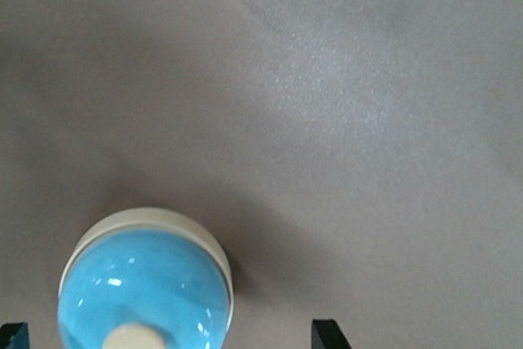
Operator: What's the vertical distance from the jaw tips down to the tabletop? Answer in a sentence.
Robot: The tips are 0.8 in up.
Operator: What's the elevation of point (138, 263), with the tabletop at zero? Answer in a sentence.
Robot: It's 1.1 in up.
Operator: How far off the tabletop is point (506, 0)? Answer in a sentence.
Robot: Its height is 0.0 in.
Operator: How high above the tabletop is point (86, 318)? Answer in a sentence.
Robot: Its height is 1.3 in.
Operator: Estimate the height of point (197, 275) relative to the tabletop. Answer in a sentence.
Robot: Its height is 1.0 in.
